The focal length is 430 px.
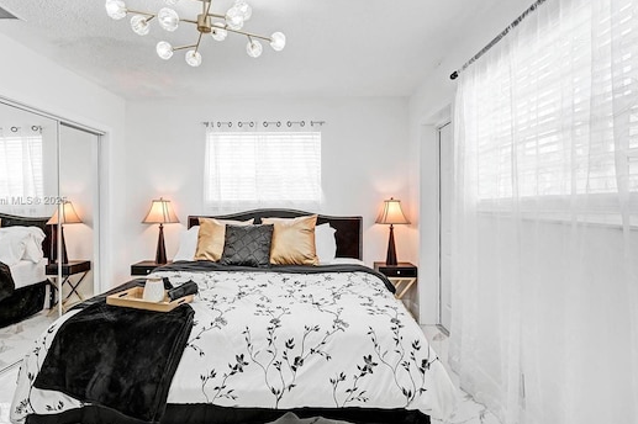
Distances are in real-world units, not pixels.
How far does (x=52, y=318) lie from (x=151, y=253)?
138 centimetres

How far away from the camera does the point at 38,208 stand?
11.2 ft

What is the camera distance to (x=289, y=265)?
12.4 ft

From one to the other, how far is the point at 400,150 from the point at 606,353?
341 centimetres

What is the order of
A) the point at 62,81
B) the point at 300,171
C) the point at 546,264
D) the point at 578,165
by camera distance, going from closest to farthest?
the point at 578,165 < the point at 546,264 < the point at 62,81 < the point at 300,171

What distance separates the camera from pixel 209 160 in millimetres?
4799

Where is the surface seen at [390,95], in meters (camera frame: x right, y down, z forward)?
(0.78, -1.28, 4.70)

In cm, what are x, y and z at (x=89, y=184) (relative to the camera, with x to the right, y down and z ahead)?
(-233, -28, 426)

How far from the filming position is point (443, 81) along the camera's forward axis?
357 cm

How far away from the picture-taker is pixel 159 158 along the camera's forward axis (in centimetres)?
485

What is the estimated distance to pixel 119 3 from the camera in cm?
195

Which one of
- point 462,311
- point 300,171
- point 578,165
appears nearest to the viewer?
point 578,165

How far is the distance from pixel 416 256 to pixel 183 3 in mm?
3243

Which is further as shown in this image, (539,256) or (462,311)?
(462,311)

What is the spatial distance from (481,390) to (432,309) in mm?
1677

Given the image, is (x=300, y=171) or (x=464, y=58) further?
(x=300, y=171)

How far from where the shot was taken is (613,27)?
58.1 inches

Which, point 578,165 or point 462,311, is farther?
point 462,311

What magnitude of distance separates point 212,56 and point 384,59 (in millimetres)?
1409

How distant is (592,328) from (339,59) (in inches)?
105

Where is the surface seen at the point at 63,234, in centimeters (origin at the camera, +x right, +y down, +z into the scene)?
(-231, 20, 379)

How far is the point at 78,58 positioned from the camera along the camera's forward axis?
11.3ft

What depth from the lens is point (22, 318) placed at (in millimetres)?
3271
